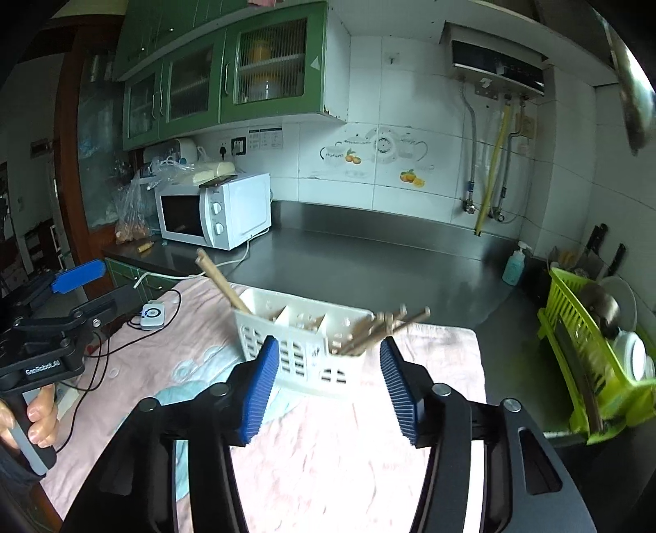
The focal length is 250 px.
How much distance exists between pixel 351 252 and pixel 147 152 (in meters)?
1.24

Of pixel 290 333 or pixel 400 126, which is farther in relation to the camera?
pixel 400 126

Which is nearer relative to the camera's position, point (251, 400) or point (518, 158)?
point (251, 400)

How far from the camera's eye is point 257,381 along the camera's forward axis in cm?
8.6

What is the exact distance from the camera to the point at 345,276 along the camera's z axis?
0.76 metres

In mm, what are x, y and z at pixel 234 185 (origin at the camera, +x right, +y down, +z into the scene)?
(-320, -324, 790)

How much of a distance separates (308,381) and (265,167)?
3.255 ft

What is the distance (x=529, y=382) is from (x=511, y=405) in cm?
52.8

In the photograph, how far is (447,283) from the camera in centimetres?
74.6

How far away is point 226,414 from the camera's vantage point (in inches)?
2.66

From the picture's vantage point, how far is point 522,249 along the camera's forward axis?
71.0 cm

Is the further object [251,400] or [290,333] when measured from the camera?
[290,333]

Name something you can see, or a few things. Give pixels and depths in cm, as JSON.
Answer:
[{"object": "holder", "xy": [303, 347], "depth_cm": 32.4}]

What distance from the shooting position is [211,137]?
103.7 centimetres

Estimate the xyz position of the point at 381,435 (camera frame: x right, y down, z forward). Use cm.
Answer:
(7.9, 23.0, 31.4)

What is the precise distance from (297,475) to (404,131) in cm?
105.0

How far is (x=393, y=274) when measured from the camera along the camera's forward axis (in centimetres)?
78.2

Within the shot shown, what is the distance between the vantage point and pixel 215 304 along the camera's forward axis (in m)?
0.58
